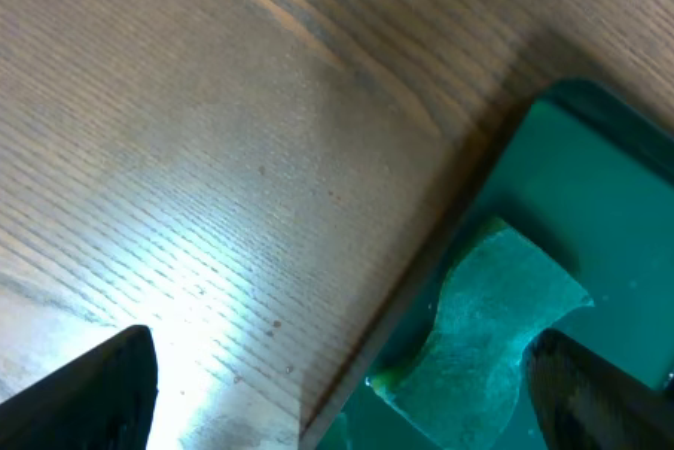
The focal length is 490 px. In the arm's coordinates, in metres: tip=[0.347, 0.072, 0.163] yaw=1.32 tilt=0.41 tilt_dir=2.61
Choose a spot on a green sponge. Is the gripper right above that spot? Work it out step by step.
Green sponge: at (511, 292)
Spot straight below the gripper: (305, 223)
Error right in the image: about 0.107 m
Error up in the image: about -0.034 m
Image right, in the arm's axes = (cos(yaw), sin(yaw)) = (cos(1.32), sin(1.32)) = (0.248, 0.969)
Image up, in the arm's axes = (-sin(yaw), cos(yaw)) = (-0.969, 0.248)
Move = error right * image right + error up * image up = 0.107 * (0.248, 0.969) + (-0.034) * (-0.969, 0.248) = (0.059, 0.095) m
Target = tip + move = (0.347, 0.072) + (0.059, 0.095) = (0.406, 0.167) m
Length of the move = sqrt(0.059^2 + 0.095^2) = 0.112 m
Lined up (within 0.02 m)? 0.112 >= 0.02, so no
